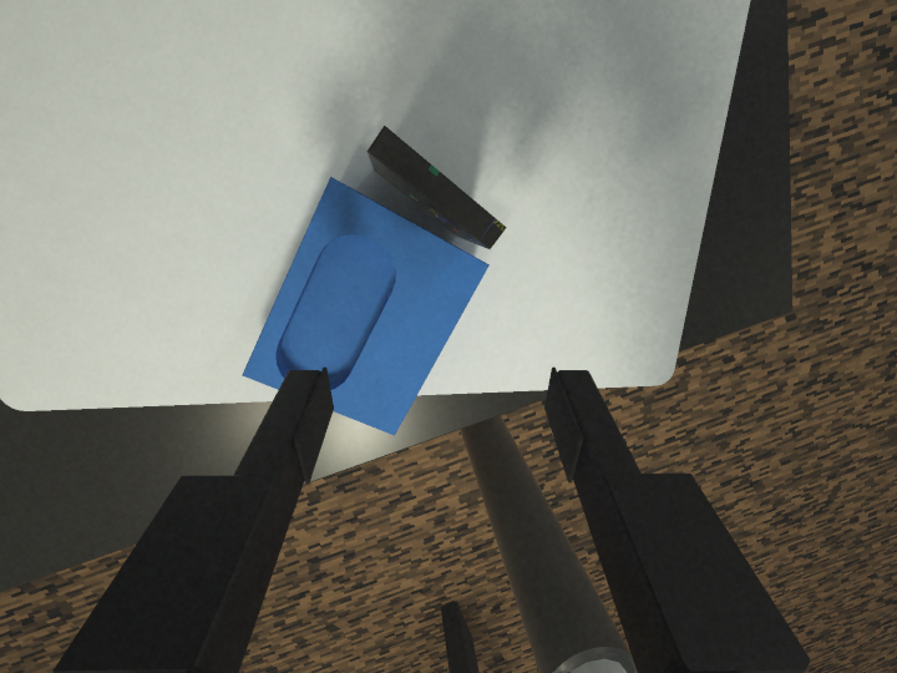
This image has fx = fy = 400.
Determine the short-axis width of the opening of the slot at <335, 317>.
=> 4.2 cm
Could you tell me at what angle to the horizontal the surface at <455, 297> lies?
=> 0°
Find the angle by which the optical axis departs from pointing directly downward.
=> 19°
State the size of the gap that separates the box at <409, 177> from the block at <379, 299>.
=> 0.6 cm
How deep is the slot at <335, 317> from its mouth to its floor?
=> 1.2 cm
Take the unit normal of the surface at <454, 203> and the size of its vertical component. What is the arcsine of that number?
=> 90°
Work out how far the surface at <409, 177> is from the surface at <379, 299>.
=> 8.7 cm
